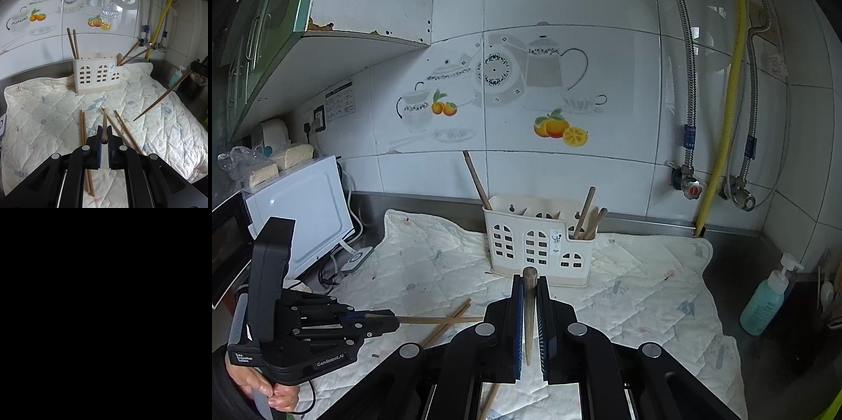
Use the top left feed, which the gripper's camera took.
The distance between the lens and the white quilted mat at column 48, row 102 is 32cm.
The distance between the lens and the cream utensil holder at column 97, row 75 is 34cm.
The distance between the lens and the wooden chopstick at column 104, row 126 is 13cm.
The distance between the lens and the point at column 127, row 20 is 31cm.
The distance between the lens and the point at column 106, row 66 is 33cm.
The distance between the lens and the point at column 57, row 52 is 32cm.
